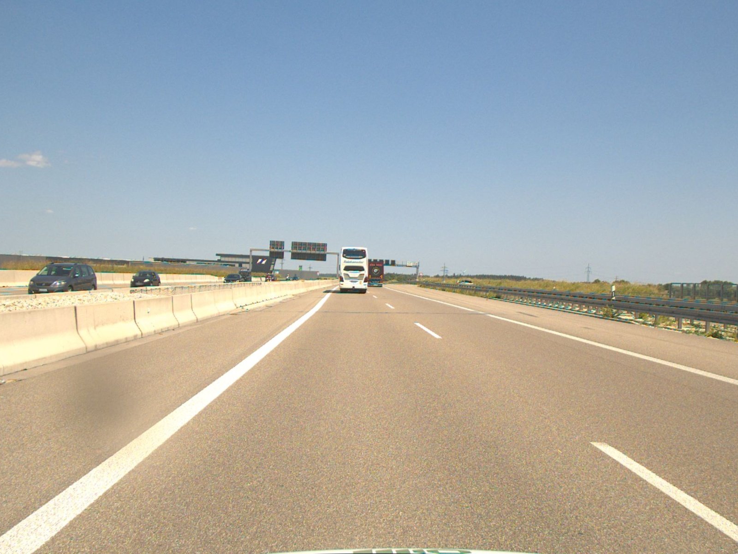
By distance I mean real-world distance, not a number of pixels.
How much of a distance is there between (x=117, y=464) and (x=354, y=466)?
76.4 inches

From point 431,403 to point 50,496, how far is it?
4.96 m

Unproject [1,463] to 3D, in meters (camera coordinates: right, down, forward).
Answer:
(-2.97, 1.44, 6.04)

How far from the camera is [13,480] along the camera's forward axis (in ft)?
18.2

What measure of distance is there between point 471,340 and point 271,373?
7.93 metres

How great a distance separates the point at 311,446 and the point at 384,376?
492 centimetres

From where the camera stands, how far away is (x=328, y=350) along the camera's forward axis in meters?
15.4

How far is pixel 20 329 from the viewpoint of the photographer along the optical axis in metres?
11.8

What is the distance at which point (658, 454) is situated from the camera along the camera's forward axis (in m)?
6.74

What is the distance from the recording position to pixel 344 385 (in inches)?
416

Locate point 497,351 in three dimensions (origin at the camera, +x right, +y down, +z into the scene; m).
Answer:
(2.79, 1.52, 16.08)

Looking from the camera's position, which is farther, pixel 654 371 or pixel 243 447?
pixel 654 371

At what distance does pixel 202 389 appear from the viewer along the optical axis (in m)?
10.1

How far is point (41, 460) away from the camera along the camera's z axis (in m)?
6.17

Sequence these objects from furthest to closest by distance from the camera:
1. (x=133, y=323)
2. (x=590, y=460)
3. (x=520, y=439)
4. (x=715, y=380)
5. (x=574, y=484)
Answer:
(x=133, y=323), (x=715, y=380), (x=520, y=439), (x=590, y=460), (x=574, y=484)

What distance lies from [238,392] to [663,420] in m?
5.28

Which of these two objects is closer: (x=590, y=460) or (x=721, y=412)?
(x=590, y=460)

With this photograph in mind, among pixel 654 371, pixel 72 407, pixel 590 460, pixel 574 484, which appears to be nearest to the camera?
pixel 574 484

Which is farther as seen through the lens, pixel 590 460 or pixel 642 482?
pixel 590 460

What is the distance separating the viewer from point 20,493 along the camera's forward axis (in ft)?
17.2

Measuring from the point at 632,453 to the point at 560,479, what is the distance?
1340 millimetres

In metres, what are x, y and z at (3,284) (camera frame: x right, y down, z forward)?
(-26.07, 0.51, 53.29)

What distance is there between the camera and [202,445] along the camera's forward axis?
682cm
